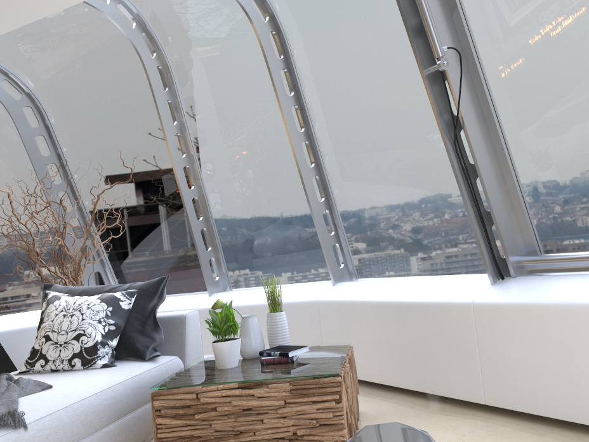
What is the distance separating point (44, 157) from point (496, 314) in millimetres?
4596

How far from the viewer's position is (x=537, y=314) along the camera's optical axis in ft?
9.28

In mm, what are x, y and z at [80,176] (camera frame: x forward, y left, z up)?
(5740, 2177, 456)

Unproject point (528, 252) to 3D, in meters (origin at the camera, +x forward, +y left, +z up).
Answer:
(3.35, -1.39, -0.19)

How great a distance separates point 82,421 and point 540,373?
228 cm

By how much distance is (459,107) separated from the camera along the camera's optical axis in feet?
10.4

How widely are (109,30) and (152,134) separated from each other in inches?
37.8

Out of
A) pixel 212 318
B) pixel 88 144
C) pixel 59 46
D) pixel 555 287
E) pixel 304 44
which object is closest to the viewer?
pixel 555 287

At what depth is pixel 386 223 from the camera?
4.32 m

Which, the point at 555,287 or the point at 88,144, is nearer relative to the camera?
the point at 555,287

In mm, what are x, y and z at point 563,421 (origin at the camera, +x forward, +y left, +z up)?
(2890, -1382, -1030)

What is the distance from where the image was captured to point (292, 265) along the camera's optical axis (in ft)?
16.7

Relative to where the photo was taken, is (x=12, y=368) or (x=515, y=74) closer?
(x=515, y=74)

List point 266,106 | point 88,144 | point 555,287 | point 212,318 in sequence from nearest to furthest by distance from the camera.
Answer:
1. point 555,287
2. point 212,318
3. point 266,106
4. point 88,144

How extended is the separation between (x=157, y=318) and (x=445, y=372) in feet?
6.56

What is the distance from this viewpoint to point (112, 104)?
5.35 m

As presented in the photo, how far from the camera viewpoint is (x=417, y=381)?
3.58 m

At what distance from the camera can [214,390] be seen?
2.76m

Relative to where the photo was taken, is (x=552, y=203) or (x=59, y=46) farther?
(x=59, y=46)

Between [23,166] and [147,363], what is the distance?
301cm

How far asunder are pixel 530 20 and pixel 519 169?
2.69ft

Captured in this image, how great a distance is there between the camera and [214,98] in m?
4.91

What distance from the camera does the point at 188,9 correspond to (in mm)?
4573
